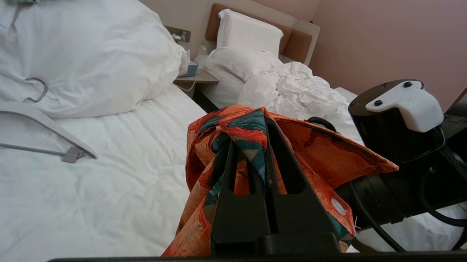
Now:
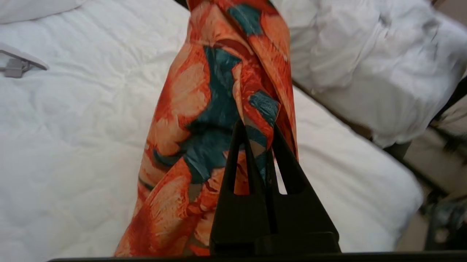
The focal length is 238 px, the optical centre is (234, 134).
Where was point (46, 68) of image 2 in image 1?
[96, 157]
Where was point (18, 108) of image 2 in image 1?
[64, 191]
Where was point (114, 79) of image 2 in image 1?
[149, 174]
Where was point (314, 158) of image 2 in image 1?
out of view
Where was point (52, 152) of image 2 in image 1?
[81, 238]
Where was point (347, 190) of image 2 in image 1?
out of view
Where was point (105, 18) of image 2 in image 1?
[151, 122]
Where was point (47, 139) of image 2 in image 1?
[80, 224]
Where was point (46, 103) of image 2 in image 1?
[88, 189]
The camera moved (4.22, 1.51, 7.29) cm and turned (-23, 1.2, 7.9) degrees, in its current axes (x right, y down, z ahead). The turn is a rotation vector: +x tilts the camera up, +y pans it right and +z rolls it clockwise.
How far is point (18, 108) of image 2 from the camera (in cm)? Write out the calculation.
Match in image 1: (64, 191)
Lens distortion: small
Corrected for the turn = (64, 191) rotated by (23, -1.2, -7.9) degrees = (65, 117)
Disparity in x = 65 - 18 = 47 px
Pixels from centre = 65 - 234 = -169 px
Depth = (focal length · move right - pixels from centre · move ahead) / disparity = (238 · 4.22 - (-169) · 7.29) / 47 = (1004.36 - (-1232.01)) / 47 = 2236.37 / 47 = 47.6 cm
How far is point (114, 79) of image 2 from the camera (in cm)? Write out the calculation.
Match in image 1: (149, 174)
Lens distortion: small
Corrected for the turn = (149, 174) rotated by (23, -1.2, -7.9) degrees = (143, 89)
Disparity in x = 143 - 114 = 29 px
Pixels from centre = 143 - 234 = -91 px
Depth = (focal length · move right - pixels from centre · move ahead) / disparity = (238 · 4.22 - (-91) · 7.29) / 29 = (1004.36 - (-663.39)) / 29 = 1667.75 / 29 = 57.5 cm
